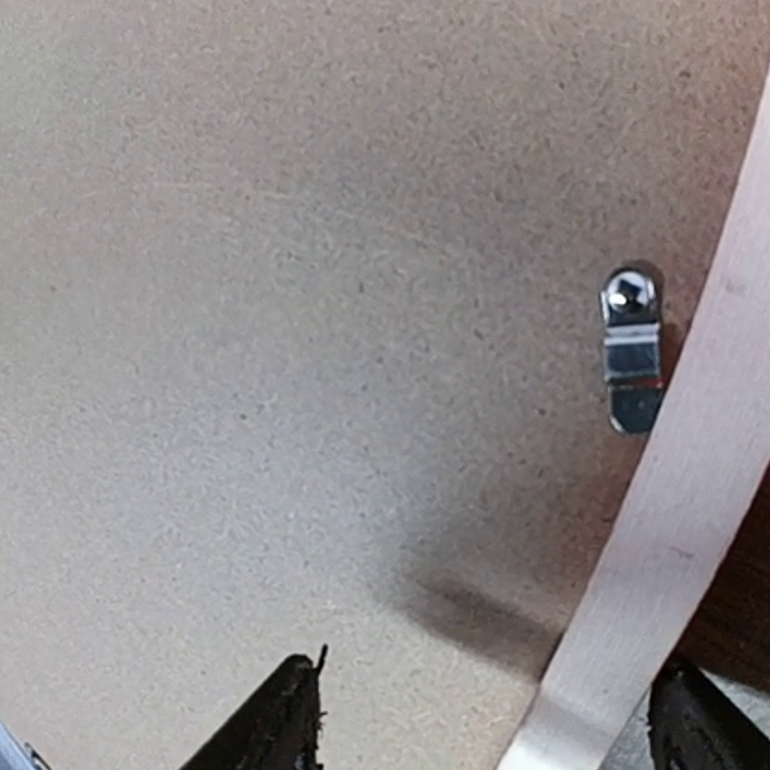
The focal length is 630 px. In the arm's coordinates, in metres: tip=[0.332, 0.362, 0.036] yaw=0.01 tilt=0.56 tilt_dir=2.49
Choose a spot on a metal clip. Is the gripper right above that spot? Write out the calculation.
Metal clip: at (632, 297)
Where the gripper would land: (522, 651)
Offset right in the picture ≈ 0.020 m
Offset up in the picture ≈ 0.063 m
Picture right, in the arm's axes = (cos(yaw), sin(yaw)) = (cos(0.01), sin(0.01)) = (1.000, 0.010)
Picture up, in the arm's axes = (-sin(yaw), cos(yaw)) = (-0.010, 1.000)
Move = offset right × picture right + offset up × picture up = 0.020 × (1.000, 0.010) + 0.063 × (-0.010, 1.000) = (0.019, 0.063) m
New position = tip + move = (0.332, 0.362) + (0.019, 0.063) = (0.351, 0.425) m
Distance to move = √(0.019² + 0.063²) = 0.066 m
Lined up (within 0.02 m)? 0.066 ≥ 0.02, so no
